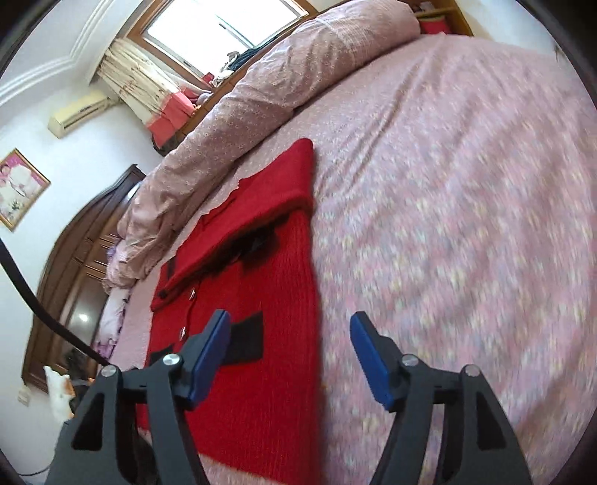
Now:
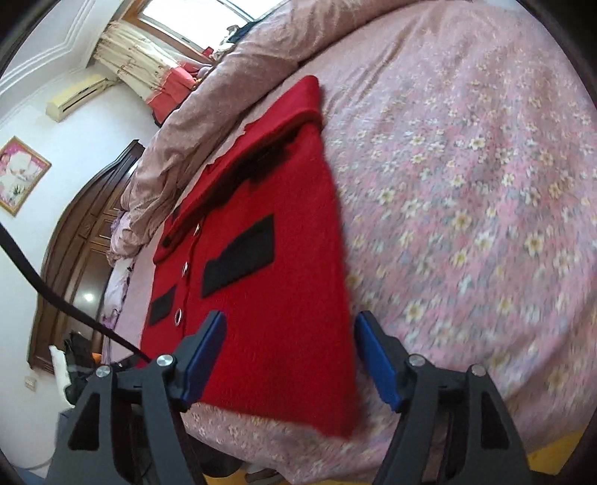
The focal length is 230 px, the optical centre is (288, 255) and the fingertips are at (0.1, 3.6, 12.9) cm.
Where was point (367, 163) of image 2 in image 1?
[350, 281]
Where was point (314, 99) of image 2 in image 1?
[305, 176]
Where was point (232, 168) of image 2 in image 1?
[224, 243]
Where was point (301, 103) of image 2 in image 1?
[292, 181]
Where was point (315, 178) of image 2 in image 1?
[301, 283]
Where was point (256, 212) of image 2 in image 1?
[247, 303]
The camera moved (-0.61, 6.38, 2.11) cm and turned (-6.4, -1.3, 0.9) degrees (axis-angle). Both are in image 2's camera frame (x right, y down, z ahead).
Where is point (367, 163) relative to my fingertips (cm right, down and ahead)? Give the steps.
Match in image 1: (350, 281)
Lens distortion: too large to triangulate
Depth by eye ≈ 14.8 cm
Right of the camera ≈ 5.7 cm
Down from the camera ≈ -6.5 cm
Offset = (right, down, depth) - fingertips = (5.7, -6.5, 14.8) - (0.1, 3.6, 12.9) = (5.6, -10.1, 1.9) cm
Between the fingers? no
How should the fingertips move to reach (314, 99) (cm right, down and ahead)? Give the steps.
Match in image 1: (305, 176)
Lens distortion: too large to triangulate
Depth by eye ≈ 23.1 cm
Right of the camera ≈ 3.1 cm
Down from the camera ≈ -18.9 cm
Offset = (right, down, depth) - fingertips = (3.1, -18.9, 23.1) - (0.1, 3.6, 12.9) = (3.0, -22.5, 10.2) cm
Between the fingers? no
